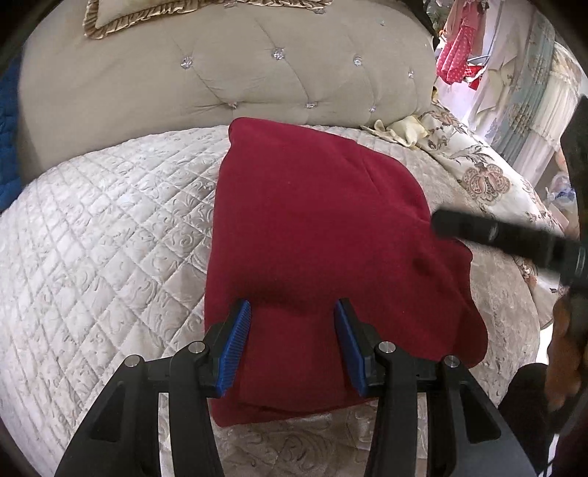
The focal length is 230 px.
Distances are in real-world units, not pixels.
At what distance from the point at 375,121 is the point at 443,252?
43.8cm

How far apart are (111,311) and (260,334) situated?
5.32 inches

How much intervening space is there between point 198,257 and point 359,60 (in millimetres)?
463

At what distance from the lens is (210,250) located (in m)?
0.189

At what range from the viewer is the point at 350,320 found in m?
0.096

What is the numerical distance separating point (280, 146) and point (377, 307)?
0.485 ft

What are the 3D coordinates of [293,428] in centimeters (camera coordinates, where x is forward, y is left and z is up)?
(11.2, 0.1, -11.9)

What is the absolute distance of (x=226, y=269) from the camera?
0.126 meters

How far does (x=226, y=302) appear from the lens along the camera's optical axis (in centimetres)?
11.9

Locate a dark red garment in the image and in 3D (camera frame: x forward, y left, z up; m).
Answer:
(313, 235), at (0.137, -0.012, 0.007)

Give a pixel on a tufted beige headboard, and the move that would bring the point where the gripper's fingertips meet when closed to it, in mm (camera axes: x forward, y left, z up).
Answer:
[219, 72], offset (155, 127, 332)

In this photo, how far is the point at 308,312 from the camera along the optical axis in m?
0.118

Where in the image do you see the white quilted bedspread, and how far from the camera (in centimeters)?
(110, 235), 17.7 centimeters

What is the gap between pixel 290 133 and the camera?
198 millimetres

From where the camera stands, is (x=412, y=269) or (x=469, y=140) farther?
(x=469, y=140)

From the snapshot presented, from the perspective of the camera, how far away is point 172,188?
0.755ft

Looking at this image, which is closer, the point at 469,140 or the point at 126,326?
the point at 126,326

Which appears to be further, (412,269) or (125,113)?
(125,113)

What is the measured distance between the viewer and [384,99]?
1.336 ft

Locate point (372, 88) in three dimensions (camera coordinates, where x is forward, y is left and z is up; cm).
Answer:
(38.0, -16.9, 34.2)
